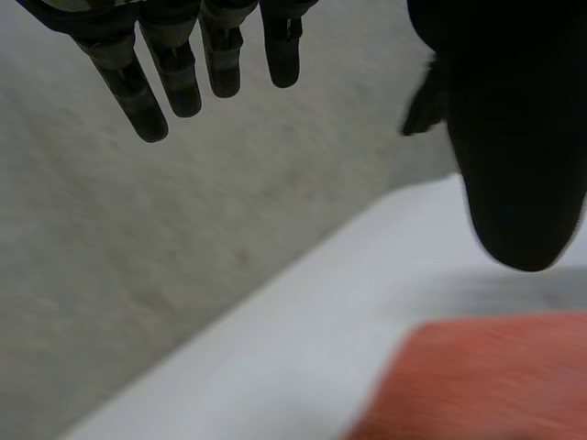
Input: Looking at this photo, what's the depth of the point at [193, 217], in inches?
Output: Approx. 25.9 in.
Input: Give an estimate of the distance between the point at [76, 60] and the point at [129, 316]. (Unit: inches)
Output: Approx. 16.8 in.
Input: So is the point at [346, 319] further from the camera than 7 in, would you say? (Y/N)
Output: Y.
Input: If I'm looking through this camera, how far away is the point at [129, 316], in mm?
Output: Approx. 587 mm.
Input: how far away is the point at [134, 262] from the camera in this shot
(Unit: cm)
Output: Approx. 59.8 cm.
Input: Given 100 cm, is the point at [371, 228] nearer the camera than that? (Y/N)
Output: Y.
